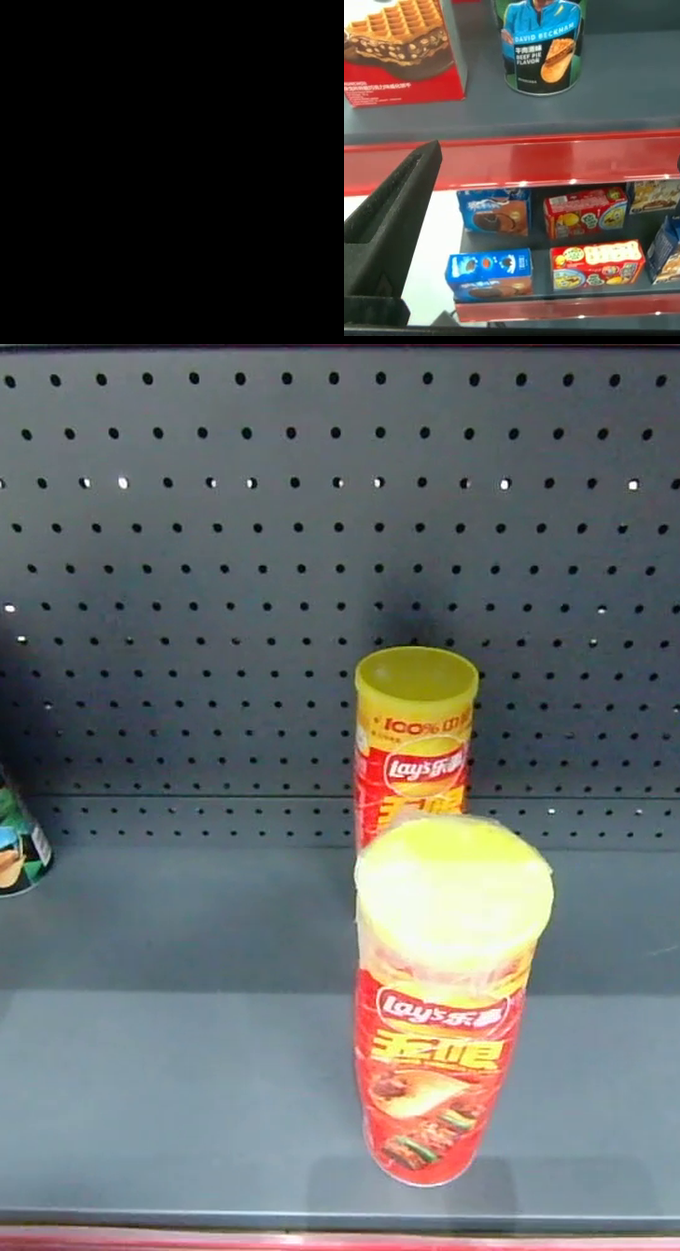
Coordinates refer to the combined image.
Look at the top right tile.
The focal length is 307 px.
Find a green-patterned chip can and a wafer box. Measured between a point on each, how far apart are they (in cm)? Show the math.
Green-patterned chip can: at (539, 42), depth ≈ 21.5 cm
Wafer box: at (391, 47), depth ≈ 20.8 cm
Gap in the image plane ≈ 10.2 cm
Depth gap = 21.5 - 20.8 = 0.7 cm
Straight-line distance = √(gap in the image plane² + depth gap²) = √(10.2² + 0.7²) = 10.2 cm
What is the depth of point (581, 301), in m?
0.51
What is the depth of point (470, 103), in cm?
24.4
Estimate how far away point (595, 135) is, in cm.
22.4
